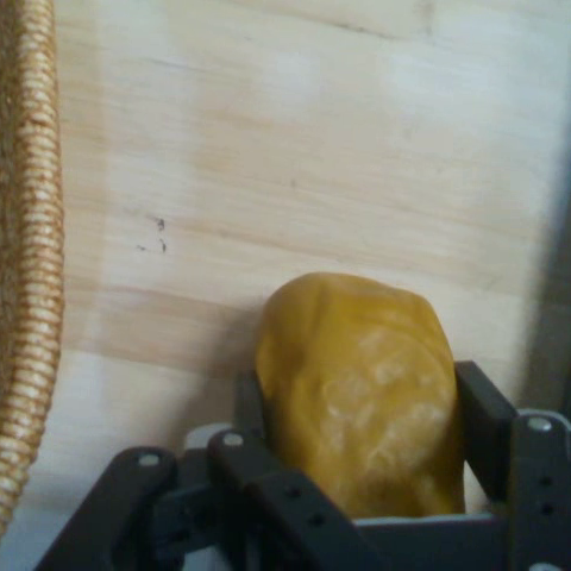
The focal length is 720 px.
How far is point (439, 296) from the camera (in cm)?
24.1
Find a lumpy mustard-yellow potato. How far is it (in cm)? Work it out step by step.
Location: (361, 393)
Edges: (264, 403), (456, 387)
Apparent span = √((456 - 264)² + (403 - 387)²) = 193 px
Physical span ≈ 4.4 cm
Depth = focal length · physical span / apparent span = 720 · 4.4 / 193 = 16.4 cm
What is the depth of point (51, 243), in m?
0.163
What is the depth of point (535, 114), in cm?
26.2
